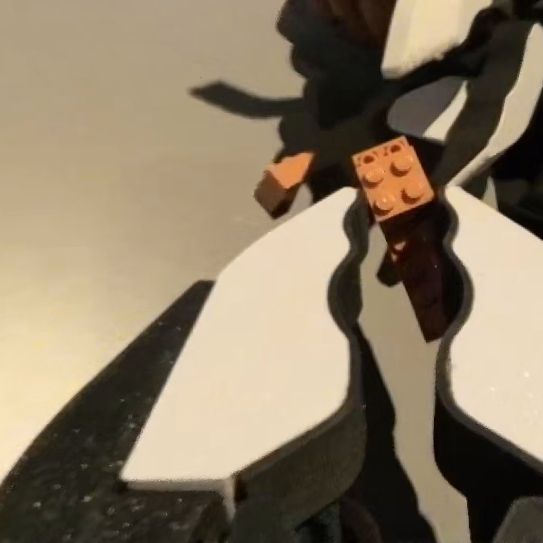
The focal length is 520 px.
Am I right that the spot at pixel <210, 267> is closer to the camera than the spot at pixel <194, 288>, or not? Yes or no? No
Camera distance of the spot at pixel <525, 115>, in m? 0.180
Compute the depth of the spot at pixel <54, 110> in camera coordinates. Measure in m. 0.189
